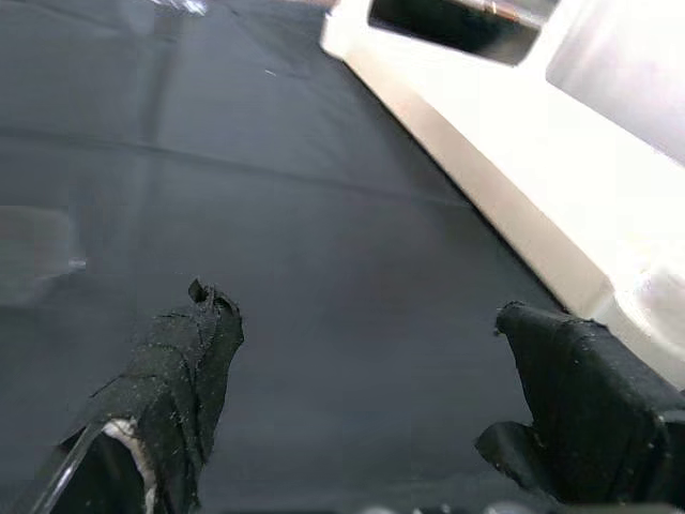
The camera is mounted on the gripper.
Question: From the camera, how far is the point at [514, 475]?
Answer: 78 mm.

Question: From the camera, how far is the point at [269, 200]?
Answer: 253 mm.

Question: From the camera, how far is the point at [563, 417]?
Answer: 79 mm.

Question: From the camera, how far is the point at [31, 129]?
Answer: 241 mm.

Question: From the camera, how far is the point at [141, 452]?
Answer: 60 mm.

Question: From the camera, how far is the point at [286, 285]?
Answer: 203 mm.

